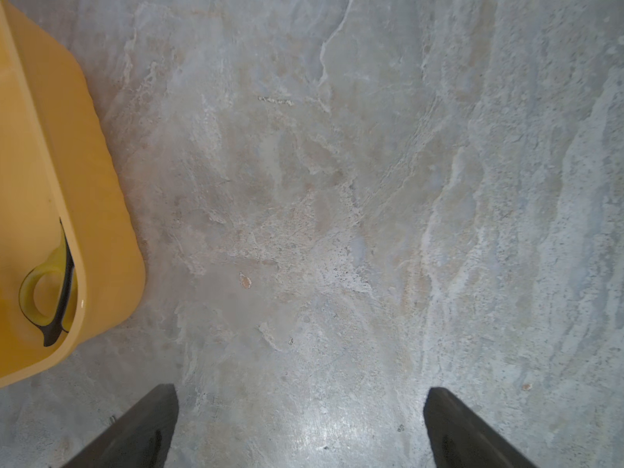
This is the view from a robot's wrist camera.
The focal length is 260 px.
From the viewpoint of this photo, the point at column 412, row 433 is 18.3cm away.
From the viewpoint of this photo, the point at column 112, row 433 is 6.0cm away.
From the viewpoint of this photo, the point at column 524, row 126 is 17.6cm away.
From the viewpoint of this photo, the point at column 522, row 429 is 17.4cm away.
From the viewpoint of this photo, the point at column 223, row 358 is 20.2cm away.
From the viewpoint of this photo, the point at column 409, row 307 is 18.4cm away.
